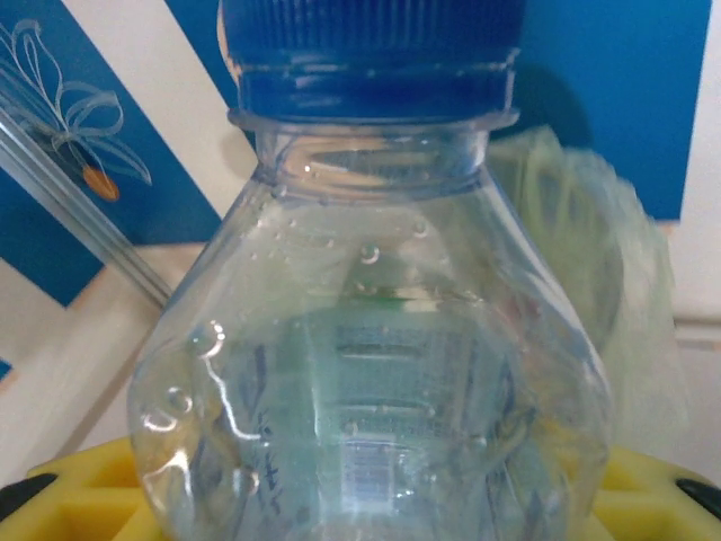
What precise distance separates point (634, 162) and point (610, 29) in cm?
11.5

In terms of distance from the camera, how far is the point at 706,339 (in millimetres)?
447

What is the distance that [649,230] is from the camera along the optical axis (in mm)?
214

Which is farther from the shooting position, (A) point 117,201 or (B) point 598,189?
(A) point 117,201

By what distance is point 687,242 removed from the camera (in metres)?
0.407

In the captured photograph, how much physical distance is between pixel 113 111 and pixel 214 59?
0.189 metres

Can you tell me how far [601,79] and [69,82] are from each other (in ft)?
1.876

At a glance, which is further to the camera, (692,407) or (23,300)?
(23,300)

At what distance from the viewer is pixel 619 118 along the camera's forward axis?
34.8 cm

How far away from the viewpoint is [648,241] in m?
0.209

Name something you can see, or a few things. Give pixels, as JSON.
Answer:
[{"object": "blue cap", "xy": [377, 62]}, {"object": "bag liner", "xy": [592, 259]}]

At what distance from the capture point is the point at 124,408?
691 millimetres

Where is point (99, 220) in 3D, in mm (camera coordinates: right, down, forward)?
(-433, -84, 735)

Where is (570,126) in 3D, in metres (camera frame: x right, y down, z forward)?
(0.178, -0.120, 0.368)

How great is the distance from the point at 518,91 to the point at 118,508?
15.29 inches

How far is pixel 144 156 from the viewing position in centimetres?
58.3

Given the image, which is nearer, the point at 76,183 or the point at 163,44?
the point at 163,44

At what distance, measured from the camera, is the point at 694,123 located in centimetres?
33.3
